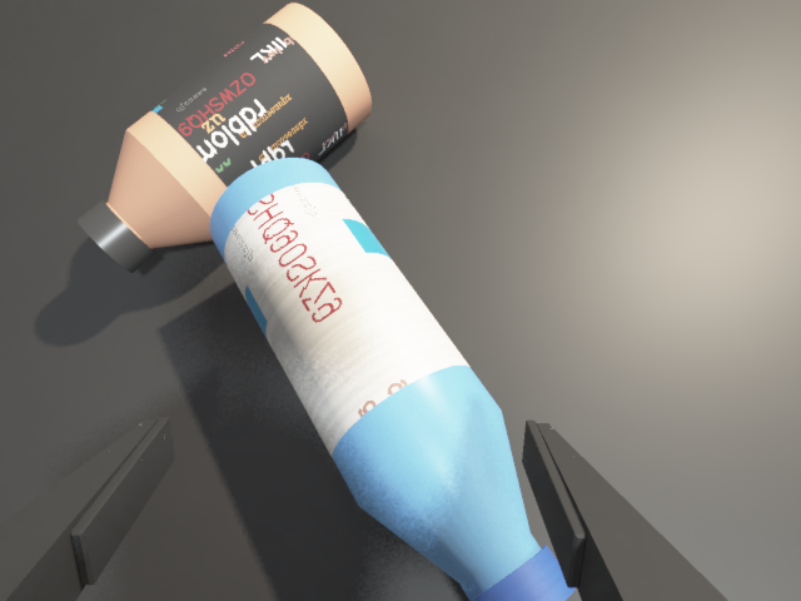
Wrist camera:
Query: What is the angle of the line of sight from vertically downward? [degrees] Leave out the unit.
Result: 26
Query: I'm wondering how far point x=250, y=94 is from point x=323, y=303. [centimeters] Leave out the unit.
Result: 10.1
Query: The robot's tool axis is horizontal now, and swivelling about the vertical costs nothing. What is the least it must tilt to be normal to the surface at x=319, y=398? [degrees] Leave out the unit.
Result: 43
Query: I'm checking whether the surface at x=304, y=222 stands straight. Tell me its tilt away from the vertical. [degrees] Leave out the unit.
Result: 76
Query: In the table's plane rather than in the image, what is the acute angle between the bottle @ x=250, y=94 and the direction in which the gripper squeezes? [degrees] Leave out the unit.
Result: 45
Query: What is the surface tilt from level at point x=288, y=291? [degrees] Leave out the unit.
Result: 23
